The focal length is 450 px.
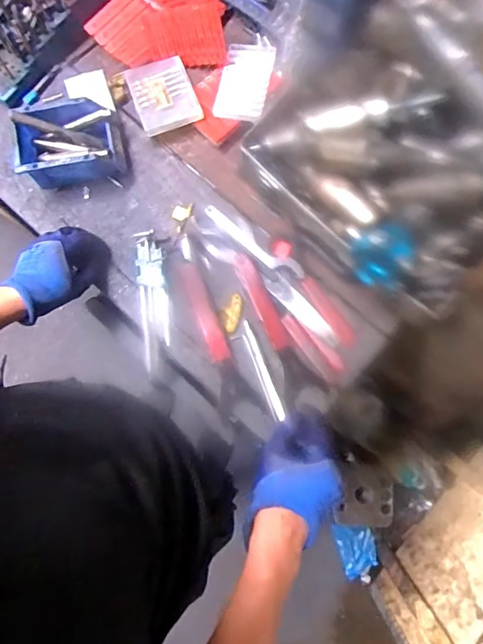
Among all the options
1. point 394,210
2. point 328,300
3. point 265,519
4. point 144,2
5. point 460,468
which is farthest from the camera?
point 460,468

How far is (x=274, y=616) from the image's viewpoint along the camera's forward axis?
42.3 cm

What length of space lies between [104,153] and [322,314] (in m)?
0.398

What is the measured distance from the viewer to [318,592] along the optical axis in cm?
134.1

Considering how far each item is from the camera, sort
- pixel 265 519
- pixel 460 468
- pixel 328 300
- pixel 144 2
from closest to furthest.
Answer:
pixel 265 519
pixel 328 300
pixel 144 2
pixel 460 468

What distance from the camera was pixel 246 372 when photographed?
66.4 cm

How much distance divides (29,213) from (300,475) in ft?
1.833

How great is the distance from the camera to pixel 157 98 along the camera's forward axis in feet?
2.380

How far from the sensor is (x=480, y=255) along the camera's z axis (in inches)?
23.49

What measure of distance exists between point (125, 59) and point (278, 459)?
666mm

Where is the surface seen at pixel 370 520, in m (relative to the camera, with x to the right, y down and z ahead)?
(0.344, 0.529, 1.211)

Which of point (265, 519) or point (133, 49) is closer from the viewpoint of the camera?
point (265, 519)

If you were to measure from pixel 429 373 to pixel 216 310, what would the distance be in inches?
19.07

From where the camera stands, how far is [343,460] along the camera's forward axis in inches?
49.98

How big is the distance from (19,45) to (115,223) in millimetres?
310

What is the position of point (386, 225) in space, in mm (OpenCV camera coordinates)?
(199, -132, 624)

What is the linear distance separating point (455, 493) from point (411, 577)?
0.798 feet

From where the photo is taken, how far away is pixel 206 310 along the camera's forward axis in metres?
0.684

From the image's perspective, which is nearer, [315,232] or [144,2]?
[315,232]

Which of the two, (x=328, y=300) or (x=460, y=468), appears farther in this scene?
(x=460, y=468)

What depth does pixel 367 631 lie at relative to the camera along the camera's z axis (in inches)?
49.82

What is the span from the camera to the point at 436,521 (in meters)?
1.218

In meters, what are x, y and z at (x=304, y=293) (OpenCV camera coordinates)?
(0.093, -0.042, 0.670)
